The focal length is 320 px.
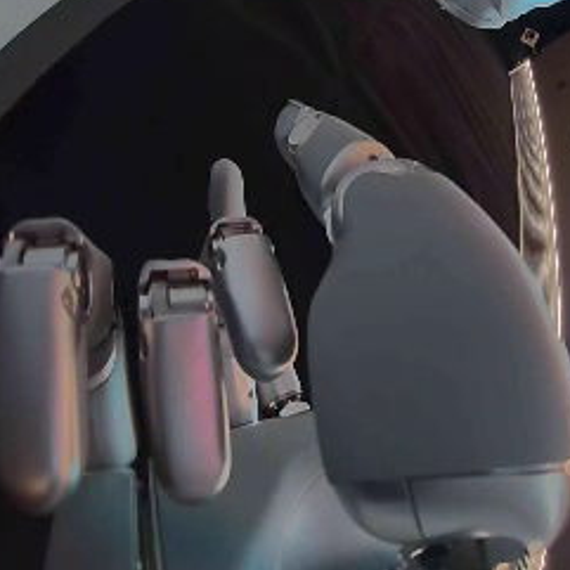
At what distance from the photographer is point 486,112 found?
1.667 m

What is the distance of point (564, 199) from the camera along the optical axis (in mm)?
1370

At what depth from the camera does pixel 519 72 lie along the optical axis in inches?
84.26

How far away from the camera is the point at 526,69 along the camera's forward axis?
82.25 inches

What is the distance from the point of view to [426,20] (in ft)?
4.711

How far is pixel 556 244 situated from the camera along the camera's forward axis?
133.6 centimetres

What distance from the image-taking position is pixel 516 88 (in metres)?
2.101

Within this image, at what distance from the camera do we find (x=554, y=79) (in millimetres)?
1703
